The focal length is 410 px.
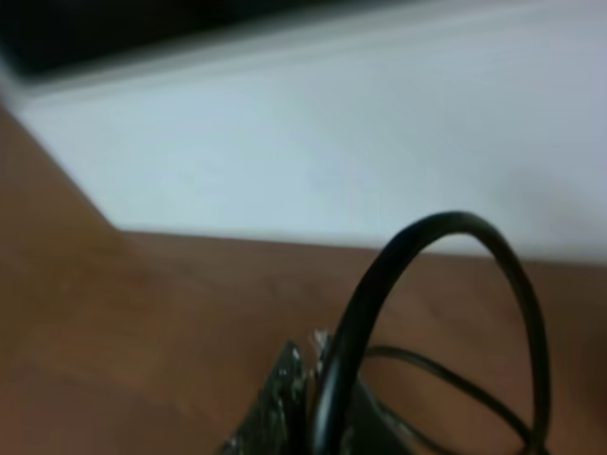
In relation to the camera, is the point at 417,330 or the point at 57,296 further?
the point at 57,296

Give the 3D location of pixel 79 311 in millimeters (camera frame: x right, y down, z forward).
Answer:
(-462, 173, 838)

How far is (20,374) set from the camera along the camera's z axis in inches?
30.10

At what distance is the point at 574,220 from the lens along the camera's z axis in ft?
1.866

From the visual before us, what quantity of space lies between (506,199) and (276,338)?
0.398 m

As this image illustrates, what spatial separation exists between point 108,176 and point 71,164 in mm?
100

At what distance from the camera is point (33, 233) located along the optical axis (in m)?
0.897

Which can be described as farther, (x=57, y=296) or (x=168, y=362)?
(x=57, y=296)

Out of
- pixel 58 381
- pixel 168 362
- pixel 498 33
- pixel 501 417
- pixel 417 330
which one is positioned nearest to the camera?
pixel 498 33

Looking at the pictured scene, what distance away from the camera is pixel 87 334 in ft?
2.566

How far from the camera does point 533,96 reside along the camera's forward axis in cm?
46.6

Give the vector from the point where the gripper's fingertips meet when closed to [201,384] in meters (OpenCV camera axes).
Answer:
(-0.155, 0.207, 0.532)

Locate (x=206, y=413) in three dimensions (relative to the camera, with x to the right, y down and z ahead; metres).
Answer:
(-0.140, 0.270, 0.591)

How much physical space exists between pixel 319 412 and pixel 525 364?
0.534 metres

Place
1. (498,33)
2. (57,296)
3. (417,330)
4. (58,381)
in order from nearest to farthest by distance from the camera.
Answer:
(498,33) → (417,330) → (58,381) → (57,296)

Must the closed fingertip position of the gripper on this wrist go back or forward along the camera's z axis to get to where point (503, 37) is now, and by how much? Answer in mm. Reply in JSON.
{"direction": "forward", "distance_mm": 337}

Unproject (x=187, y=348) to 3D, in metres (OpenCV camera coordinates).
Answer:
(-0.193, 0.202, 0.684)

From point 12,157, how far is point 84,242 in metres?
0.249

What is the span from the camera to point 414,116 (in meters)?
0.537

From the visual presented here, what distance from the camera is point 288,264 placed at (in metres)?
0.741

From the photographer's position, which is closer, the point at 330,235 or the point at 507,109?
the point at 507,109

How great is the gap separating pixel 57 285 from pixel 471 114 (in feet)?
3.001

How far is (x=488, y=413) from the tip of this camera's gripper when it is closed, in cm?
47.7

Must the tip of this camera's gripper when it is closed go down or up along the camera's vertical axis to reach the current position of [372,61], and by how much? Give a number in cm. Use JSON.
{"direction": "up", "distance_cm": 23.8}

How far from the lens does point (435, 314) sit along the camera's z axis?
58.5cm

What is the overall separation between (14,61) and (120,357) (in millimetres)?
597

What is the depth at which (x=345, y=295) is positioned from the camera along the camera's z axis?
656 mm
